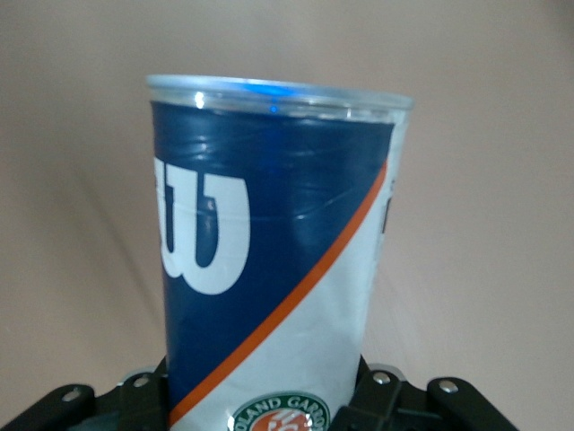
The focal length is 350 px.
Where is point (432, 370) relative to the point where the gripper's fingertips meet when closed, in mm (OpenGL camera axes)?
(124, -61, -108)

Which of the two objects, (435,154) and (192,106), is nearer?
(192,106)

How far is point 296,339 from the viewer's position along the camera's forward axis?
0.317 ft

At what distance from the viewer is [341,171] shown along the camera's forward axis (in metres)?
0.088

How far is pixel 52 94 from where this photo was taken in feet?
0.925

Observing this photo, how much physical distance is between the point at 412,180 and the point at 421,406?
19.2 centimetres

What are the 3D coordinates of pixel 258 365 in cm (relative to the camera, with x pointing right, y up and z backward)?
(-0.9, -4.2, -9.7)

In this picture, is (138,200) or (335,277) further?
(138,200)

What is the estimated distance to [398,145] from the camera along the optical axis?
0.142 meters

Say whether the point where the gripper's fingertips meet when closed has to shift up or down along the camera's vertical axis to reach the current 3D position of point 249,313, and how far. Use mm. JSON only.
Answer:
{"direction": "up", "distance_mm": 34}

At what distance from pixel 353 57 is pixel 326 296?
0.225 meters

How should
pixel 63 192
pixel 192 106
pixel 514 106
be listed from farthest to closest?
pixel 63 192 > pixel 514 106 > pixel 192 106

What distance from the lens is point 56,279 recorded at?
29.0 cm

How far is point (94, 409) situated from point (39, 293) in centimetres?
24.0

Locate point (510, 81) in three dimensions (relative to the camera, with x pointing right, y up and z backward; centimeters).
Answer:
(16.4, 10.1, -25.5)

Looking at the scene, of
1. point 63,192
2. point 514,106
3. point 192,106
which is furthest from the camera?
point 63,192

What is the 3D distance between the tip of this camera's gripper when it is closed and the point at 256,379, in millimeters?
67

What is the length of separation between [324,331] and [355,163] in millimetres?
48

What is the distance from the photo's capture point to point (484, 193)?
262 millimetres

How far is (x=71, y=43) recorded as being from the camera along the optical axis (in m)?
0.278

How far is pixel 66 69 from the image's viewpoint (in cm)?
28.0

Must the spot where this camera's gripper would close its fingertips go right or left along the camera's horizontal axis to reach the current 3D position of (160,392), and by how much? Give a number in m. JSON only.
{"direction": "left", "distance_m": 0.029}

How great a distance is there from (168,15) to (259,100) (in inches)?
9.86

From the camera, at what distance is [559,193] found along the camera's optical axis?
0.257m

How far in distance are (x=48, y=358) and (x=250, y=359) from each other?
0.945ft

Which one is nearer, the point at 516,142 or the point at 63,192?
the point at 516,142

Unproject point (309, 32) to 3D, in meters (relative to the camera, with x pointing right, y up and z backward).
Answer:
(0.016, 0.142, -0.266)
